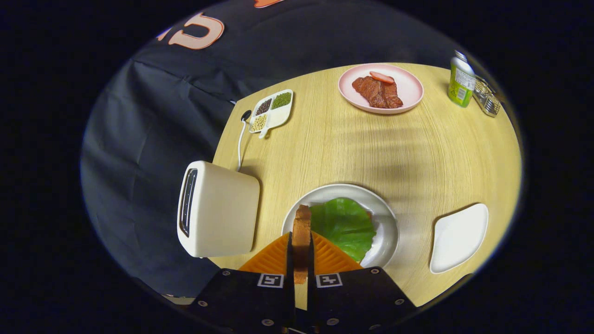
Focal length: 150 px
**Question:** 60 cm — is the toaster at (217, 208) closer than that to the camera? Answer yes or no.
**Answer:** Yes.

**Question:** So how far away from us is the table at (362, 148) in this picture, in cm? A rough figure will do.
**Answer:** 27 cm.

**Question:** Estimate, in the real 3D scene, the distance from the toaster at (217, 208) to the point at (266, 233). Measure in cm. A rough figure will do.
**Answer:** 13 cm.

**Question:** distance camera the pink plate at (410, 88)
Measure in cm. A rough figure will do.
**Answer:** 23 cm.

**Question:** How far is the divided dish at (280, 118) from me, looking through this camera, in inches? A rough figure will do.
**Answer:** 15 in.

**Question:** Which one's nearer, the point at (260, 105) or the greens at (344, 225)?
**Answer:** The greens at (344, 225).

